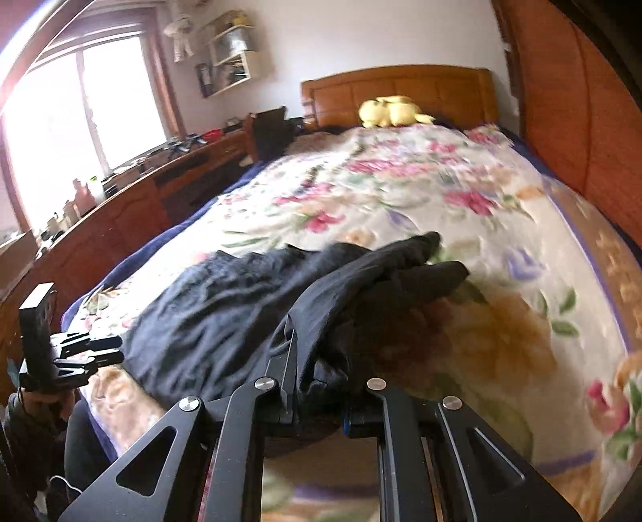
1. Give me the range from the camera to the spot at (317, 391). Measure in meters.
0.08 m
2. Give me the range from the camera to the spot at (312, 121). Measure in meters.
1.62 m
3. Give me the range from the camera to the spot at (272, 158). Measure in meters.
1.29 m
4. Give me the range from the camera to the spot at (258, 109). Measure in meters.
1.78 m
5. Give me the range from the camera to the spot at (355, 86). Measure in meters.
1.37 m
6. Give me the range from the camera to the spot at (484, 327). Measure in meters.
0.25 m
